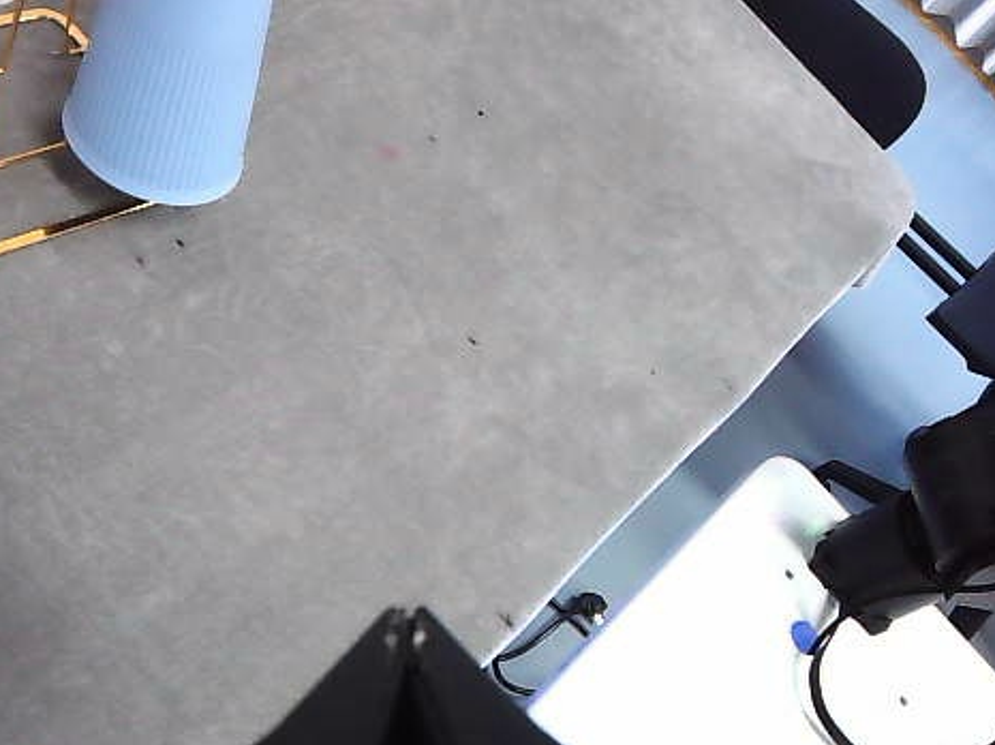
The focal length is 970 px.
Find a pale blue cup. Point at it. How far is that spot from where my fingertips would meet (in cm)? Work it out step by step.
Where the fingertips would meet: pixel (404, 640), depth: about 13.3 cm
Pale blue cup: pixel (163, 95), depth: about 40.6 cm
Forward = object depth - fingertip depth = 40.6 - 13.3 = 27.3 cm
Right of the fingertips: about -10.0 cm
Down from the fingertips: about -17.2 cm
Straight-line distance = sqrt(forward^2 + right^2 + down^2) = sqrt(27.3^2 + (-10.0)^2 + (-17.2)^2) = 33.8 cm
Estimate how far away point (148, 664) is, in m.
0.39
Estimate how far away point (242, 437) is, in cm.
45.5
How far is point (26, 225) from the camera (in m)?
0.46
